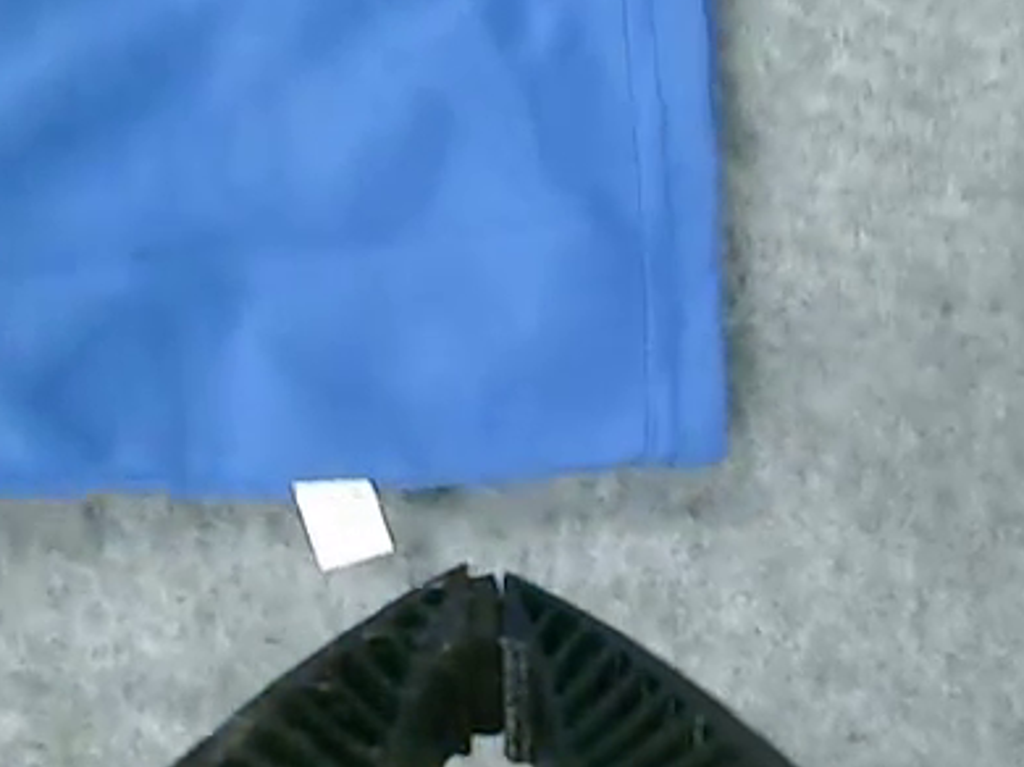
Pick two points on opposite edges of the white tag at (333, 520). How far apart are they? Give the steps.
Physical size: about 1.7 cm
Edge pixels: (306, 530), (381, 505)
Size in pixels = sqrt((381 - 306)^2 + (530 - 505)^2) = 79 px
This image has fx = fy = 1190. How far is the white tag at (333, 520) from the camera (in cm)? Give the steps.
Distance from the camera = focal length * physical size / size in pixels = 1190 * 1.7 / 79 = 25.6 cm
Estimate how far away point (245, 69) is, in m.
0.236
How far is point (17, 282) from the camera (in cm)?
22.6
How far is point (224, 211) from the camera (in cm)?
23.5
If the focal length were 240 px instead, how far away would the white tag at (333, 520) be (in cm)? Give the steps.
Distance from the camera = focal length * physical size / size in pixels = 240 * 1.7 / 79 = 5.2 cm
